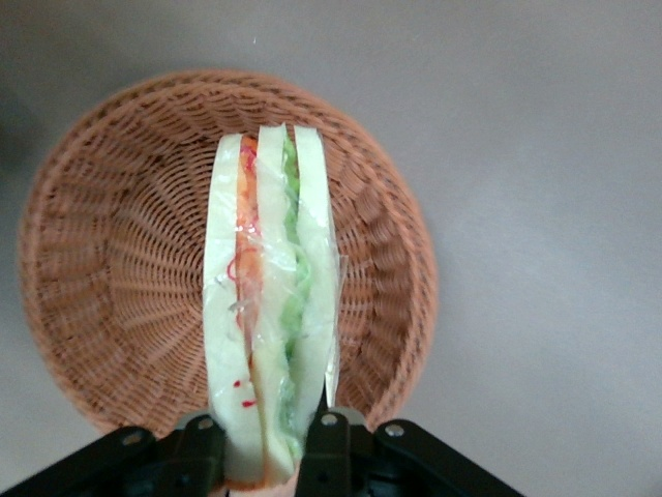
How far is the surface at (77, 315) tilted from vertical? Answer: 30°.
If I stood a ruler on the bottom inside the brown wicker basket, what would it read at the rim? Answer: 44 millimetres.
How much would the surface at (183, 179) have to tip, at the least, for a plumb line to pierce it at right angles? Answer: 3°.
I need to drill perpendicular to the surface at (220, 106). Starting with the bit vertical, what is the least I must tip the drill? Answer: 61°.
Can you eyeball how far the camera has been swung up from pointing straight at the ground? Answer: 11°.
